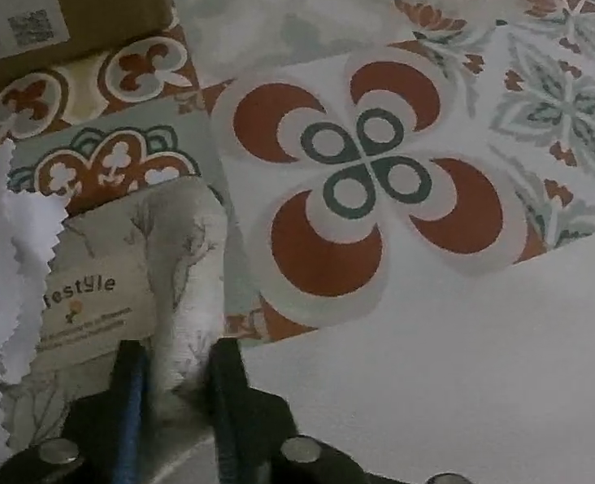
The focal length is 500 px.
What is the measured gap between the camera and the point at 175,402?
4.09 inches

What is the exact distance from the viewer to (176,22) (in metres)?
0.20

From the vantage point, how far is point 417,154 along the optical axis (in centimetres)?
16.5

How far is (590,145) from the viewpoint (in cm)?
16.8

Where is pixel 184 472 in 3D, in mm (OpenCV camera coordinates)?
(-27, 61, 120)

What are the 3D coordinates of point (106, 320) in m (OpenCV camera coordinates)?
(-0.053, 0.023, 0.132)

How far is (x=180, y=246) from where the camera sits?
13.1 centimetres

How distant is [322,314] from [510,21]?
0.527ft

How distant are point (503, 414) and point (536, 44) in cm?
15.4

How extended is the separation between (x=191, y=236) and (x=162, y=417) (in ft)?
0.17

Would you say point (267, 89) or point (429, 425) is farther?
point (267, 89)

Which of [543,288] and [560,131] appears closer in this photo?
[543,288]

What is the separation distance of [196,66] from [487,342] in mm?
144

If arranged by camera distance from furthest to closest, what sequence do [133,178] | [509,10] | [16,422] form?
[509,10] → [133,178] → [16,422]

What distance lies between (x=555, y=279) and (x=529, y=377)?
3.3 cm

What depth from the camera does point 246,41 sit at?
0.629 ft

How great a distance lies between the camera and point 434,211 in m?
0.15

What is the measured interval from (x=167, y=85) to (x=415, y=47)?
101 mm

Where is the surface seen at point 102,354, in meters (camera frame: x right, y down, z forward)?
(-0.053, 0.032, 0.128)

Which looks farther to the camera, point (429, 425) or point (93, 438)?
point (429, 425)

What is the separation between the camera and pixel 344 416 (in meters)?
0.13

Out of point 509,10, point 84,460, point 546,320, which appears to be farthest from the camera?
point 509,10

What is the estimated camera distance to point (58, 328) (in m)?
0.13
